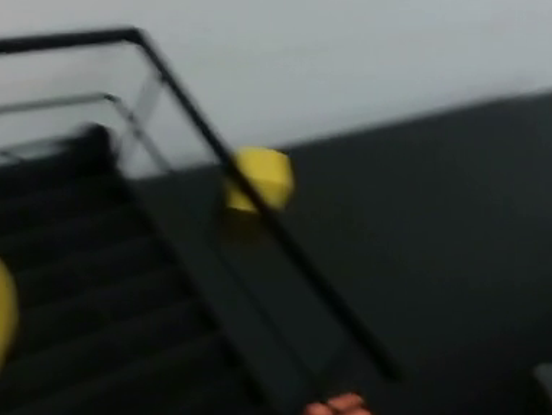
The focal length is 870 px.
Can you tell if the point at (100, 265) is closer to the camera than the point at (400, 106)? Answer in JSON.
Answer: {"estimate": true}
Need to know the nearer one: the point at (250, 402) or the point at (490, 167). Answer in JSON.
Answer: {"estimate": "point at (250, 402)"}
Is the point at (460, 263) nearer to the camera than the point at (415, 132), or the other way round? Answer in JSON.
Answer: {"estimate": "point at (460, 263)"}
